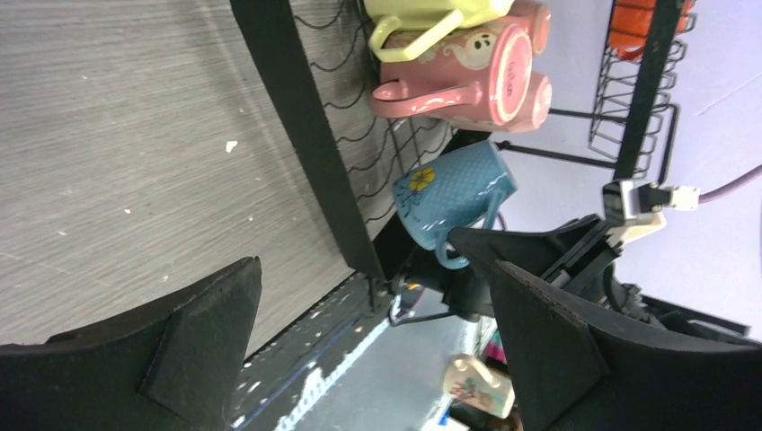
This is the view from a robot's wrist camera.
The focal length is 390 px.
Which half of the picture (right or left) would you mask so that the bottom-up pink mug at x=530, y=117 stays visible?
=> left
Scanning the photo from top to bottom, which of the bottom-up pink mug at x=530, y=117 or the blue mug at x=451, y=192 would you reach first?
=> the bottom-up pink mug
